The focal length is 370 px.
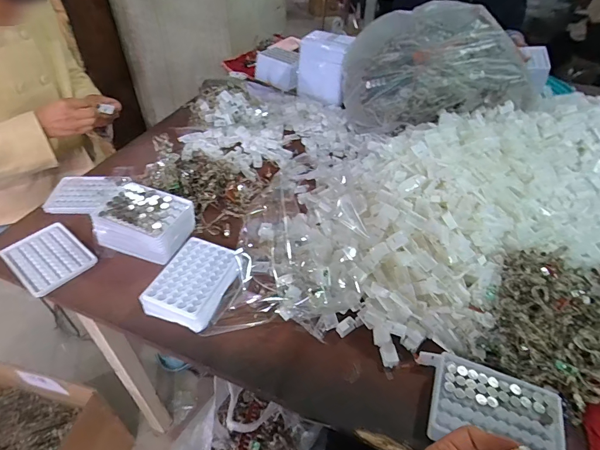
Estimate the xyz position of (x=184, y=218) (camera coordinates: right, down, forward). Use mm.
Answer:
(-187, -11, 598)

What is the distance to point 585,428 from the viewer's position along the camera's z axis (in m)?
0.429

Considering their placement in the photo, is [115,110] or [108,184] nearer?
[108,184]

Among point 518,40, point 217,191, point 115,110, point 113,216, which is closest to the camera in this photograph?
point 113,216

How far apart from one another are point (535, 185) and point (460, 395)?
1.268 ft

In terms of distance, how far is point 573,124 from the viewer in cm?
76.6

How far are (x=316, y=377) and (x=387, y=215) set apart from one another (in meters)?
0.243

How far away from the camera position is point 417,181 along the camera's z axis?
22.30 inches

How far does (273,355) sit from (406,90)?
0.539 metres

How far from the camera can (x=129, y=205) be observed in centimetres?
59.5

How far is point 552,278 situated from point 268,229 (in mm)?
416

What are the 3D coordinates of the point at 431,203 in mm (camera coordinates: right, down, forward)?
(194, -31, 551)

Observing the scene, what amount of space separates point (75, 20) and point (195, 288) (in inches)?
43.86

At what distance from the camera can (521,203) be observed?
57.8 cm

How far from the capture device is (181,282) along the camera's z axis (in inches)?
20.69

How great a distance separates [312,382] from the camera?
475 mm

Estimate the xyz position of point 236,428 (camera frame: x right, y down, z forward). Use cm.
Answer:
(-11.2, 35.5, 65.1)

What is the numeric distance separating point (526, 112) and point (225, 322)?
71.6 cm

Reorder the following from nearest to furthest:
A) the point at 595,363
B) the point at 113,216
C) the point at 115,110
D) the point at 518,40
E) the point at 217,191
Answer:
the point at 595,363 → the point at 113,216 → the point at 217,191 → the point at 115,110 → the point at 518,40

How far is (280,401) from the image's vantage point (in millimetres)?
456

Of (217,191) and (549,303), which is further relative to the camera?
(217,191)

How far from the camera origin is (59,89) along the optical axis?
0.892 m

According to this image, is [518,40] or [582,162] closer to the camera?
[582,162]
